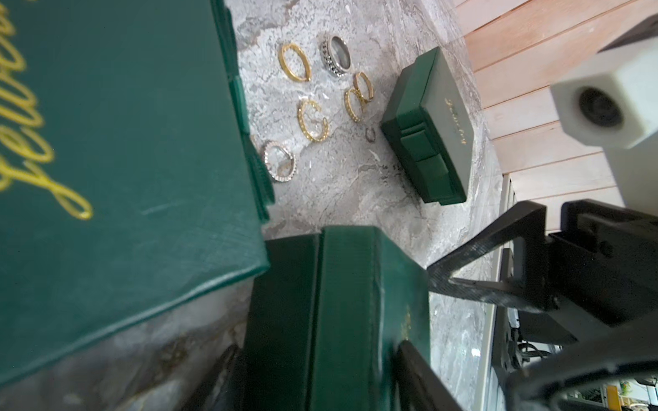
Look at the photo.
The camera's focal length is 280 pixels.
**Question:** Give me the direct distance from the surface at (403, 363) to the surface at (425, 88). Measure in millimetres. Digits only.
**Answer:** 162

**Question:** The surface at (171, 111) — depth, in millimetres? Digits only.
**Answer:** 58

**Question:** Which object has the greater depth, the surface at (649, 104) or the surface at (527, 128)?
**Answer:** surface at (527, 128)

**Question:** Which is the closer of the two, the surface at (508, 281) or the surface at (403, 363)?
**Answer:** surface at (403, 363)

